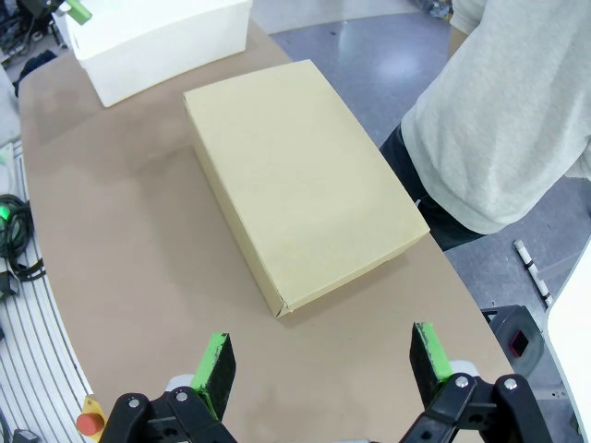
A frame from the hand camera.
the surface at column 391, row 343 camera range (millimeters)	471
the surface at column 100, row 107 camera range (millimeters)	566
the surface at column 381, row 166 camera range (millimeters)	440
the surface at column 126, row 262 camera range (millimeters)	465
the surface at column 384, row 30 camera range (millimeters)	2354
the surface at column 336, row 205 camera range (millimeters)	409
